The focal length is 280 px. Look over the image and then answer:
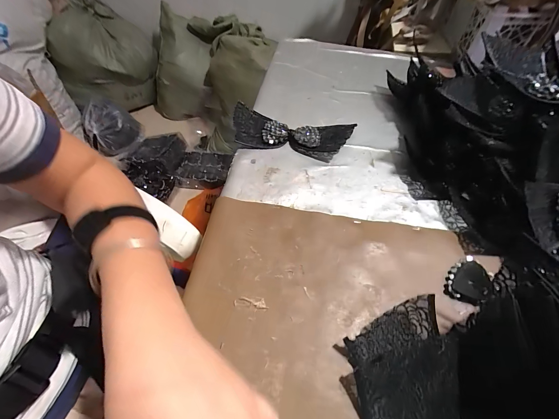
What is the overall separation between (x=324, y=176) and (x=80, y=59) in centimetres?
144.8

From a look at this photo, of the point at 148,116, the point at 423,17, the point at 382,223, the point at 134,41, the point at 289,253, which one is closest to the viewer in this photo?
the point at 289,253

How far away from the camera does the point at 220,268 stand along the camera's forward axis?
318mm

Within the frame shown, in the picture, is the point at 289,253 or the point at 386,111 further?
the point at 386,111

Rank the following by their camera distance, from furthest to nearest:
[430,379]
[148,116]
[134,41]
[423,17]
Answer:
[148,116] → [134,41] → [423,17] → [430,379]

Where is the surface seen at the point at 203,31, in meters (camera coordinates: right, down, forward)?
(-0.374, -0.873, 1.349)

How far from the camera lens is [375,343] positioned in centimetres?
26.8

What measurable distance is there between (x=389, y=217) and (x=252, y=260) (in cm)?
19.3

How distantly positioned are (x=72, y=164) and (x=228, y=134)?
3.627ft

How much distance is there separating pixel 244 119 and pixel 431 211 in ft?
1.051

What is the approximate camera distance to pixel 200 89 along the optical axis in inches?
54.10

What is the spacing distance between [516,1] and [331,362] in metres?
0.696

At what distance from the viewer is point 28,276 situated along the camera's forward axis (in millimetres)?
311

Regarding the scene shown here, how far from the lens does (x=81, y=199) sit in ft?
0.936

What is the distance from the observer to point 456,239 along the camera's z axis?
0.357 m

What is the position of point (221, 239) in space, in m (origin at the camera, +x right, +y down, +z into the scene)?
(-0.071, 0.037, 0.337)

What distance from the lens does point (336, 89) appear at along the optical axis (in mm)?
556

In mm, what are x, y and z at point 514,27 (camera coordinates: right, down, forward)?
(467, -361, 546)

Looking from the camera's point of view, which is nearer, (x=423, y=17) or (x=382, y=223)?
(x=382, y=223)

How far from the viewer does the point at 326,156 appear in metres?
0.433

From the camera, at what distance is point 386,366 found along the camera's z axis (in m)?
0.249

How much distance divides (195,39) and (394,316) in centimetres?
159.5
